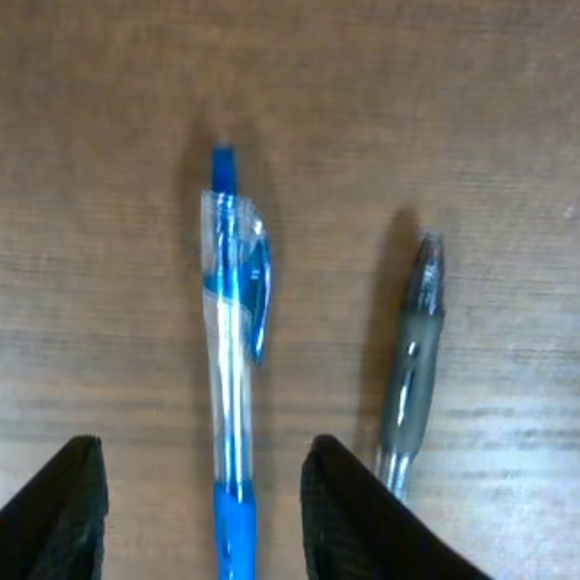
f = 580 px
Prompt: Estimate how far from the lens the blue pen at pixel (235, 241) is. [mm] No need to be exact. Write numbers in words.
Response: one hundred thirty-three millimetres

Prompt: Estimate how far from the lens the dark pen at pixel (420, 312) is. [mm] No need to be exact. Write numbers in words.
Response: one hundred forty-one millimetres

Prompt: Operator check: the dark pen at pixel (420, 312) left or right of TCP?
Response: right

